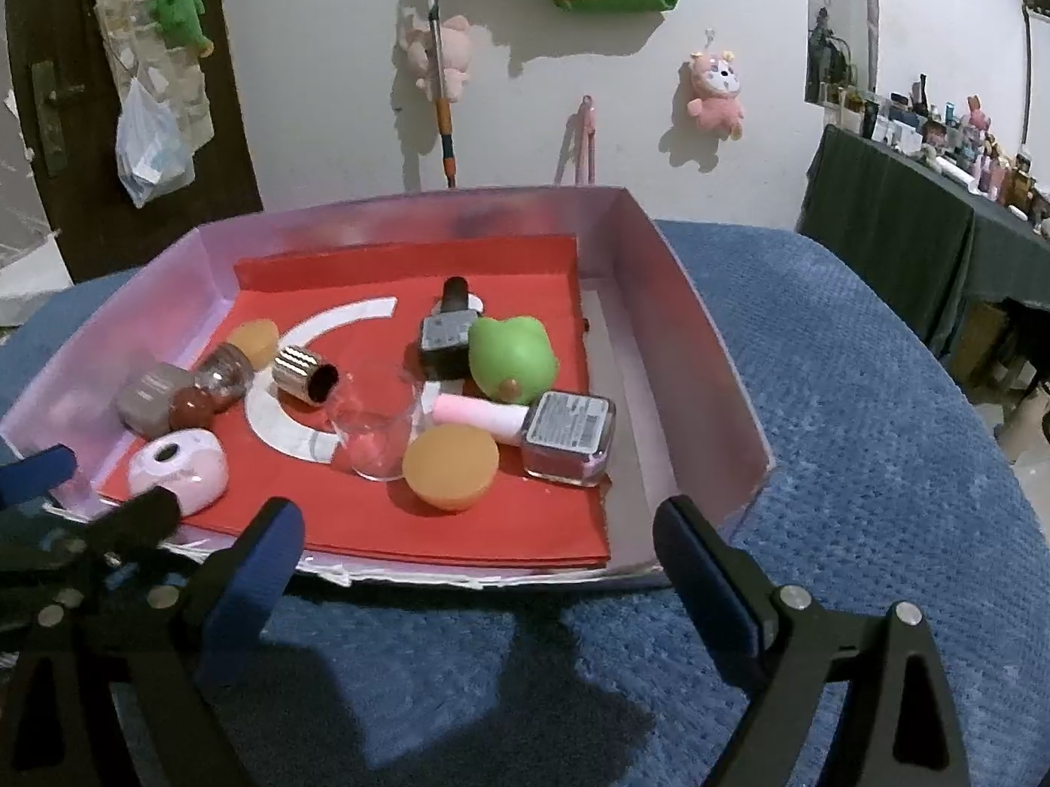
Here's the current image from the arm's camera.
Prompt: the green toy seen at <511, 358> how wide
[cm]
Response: 3.9 centimeters.

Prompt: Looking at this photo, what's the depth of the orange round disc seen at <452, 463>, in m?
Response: 0.174 meters.

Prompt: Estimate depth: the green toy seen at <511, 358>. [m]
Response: 0.194 meters.

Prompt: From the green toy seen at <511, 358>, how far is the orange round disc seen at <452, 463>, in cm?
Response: 5.1 centimeters.

